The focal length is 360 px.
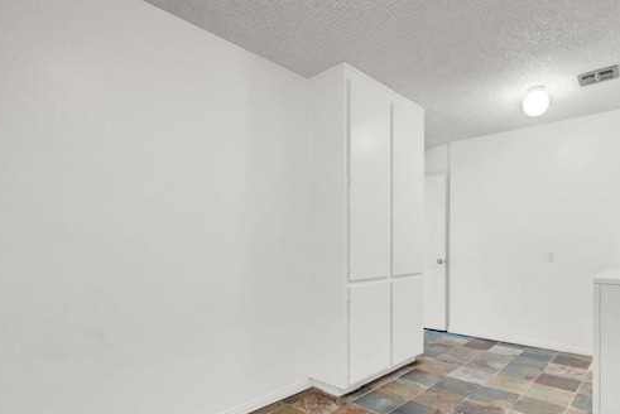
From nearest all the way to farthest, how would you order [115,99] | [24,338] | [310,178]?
1. [24,338]
2. [115,99]
3. [310,178]

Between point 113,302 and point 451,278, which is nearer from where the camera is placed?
point 113,302

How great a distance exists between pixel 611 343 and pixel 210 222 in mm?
2898

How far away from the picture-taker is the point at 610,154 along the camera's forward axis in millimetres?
3553

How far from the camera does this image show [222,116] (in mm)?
2689

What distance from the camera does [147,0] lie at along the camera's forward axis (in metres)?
2.34

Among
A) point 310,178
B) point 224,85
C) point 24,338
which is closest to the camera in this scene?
point 24,338

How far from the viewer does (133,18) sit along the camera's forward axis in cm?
231

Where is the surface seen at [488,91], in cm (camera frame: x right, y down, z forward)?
(168, -108, 328)

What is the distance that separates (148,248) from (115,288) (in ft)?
0.92

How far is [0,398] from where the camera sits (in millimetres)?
1802

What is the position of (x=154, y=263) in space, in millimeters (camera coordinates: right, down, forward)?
(-935, 346, 2304)

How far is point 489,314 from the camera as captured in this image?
4.36 m

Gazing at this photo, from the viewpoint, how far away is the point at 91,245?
82.2 inches

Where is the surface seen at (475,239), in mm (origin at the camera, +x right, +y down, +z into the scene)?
(2191, 425, 4552)

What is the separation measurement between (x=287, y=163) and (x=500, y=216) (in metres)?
2.93

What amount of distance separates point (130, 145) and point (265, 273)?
127cm

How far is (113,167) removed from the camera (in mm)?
2194

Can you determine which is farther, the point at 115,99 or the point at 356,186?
the point at 356,186

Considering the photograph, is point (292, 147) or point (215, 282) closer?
point (215, 282)

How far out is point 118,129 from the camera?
2225 mm

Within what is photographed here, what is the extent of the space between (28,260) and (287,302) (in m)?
1.68

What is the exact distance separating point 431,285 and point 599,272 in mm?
1986
